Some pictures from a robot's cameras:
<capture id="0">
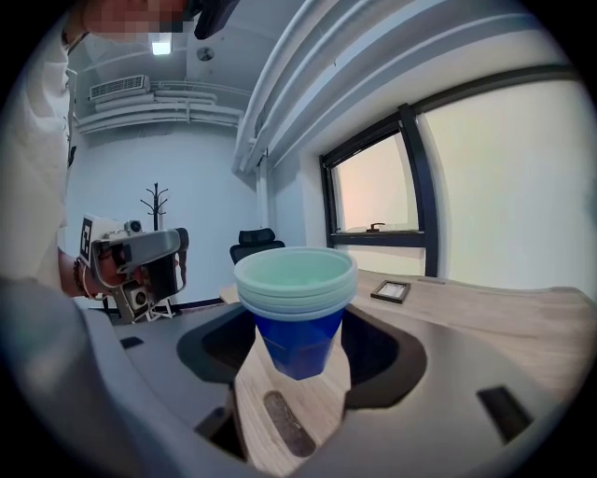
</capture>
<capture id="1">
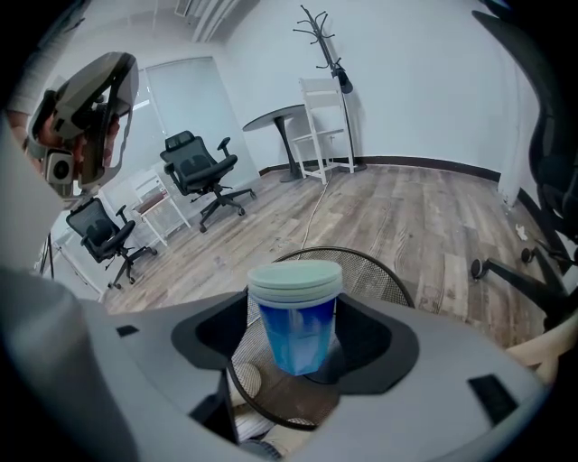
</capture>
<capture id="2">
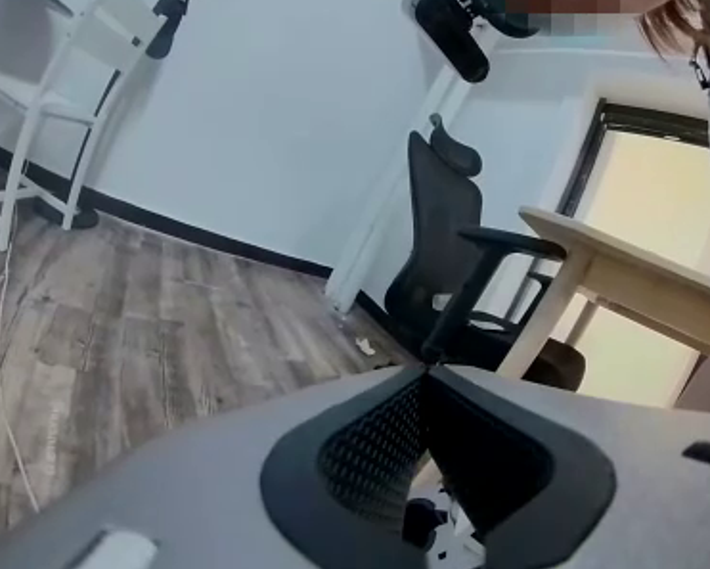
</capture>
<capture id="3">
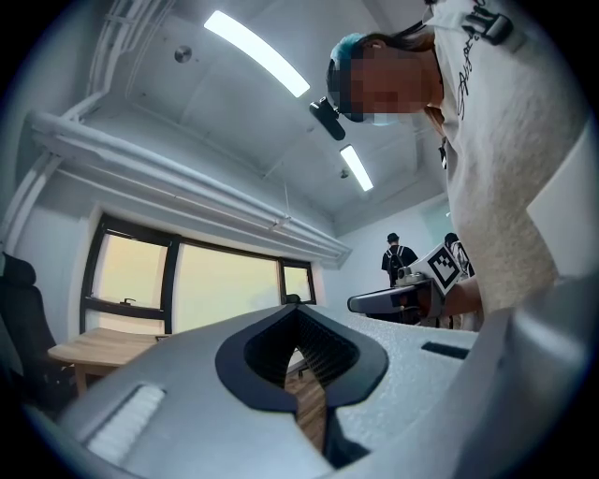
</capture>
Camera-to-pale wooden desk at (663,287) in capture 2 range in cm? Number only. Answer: 28.8
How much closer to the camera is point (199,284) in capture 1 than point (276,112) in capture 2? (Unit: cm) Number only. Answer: 77.4
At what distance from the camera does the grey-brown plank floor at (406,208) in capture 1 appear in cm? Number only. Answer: 57.7
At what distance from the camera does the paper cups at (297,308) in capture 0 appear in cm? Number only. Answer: 5.4
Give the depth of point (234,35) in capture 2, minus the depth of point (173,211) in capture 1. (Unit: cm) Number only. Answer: -40.6
